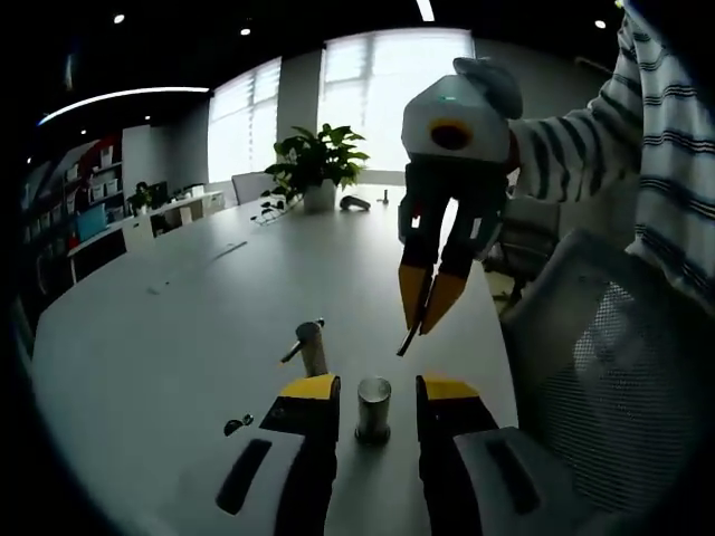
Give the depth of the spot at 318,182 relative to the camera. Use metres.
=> Around 0.781 m
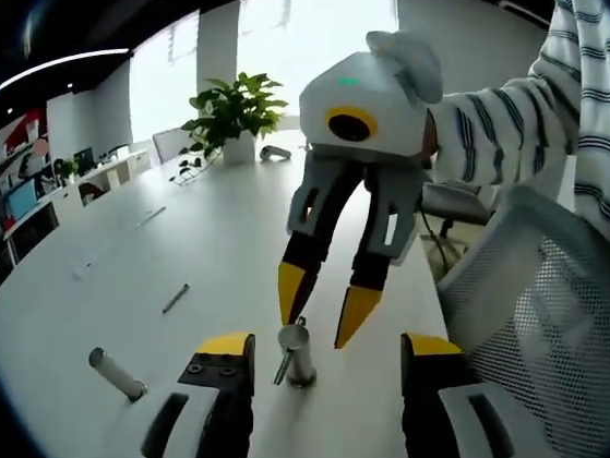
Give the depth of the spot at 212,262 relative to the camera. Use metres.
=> Around 0.311 m
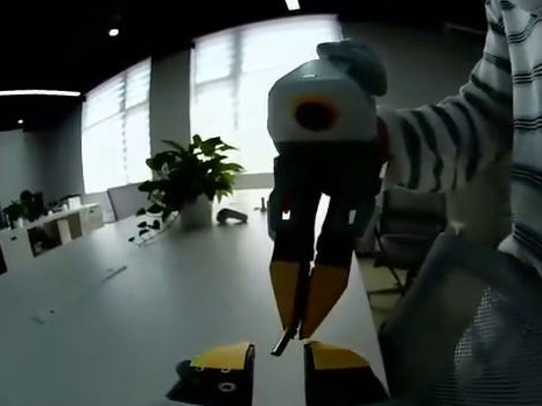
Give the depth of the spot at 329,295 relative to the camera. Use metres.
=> Around 0.132 m
